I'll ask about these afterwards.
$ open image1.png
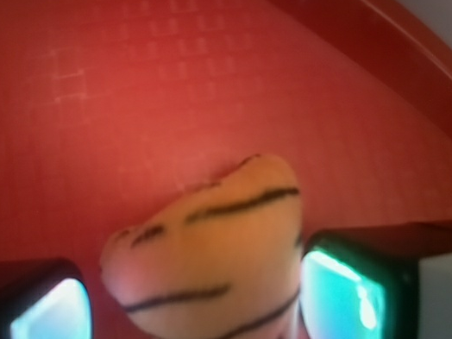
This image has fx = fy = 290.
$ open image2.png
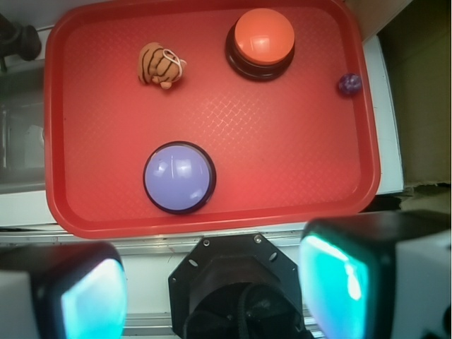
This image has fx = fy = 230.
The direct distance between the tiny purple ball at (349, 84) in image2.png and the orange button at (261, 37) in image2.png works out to 0.12m.
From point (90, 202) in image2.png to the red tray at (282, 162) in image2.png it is 0.25m.
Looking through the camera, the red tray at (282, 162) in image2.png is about 0.29m away.
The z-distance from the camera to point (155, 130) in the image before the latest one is 0.09m.
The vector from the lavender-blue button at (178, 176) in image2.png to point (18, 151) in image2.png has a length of 0.24m.
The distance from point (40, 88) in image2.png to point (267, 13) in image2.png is 0.31m.
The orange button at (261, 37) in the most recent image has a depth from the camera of 0.26m.
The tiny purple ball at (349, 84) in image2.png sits 0.28m from the camera.
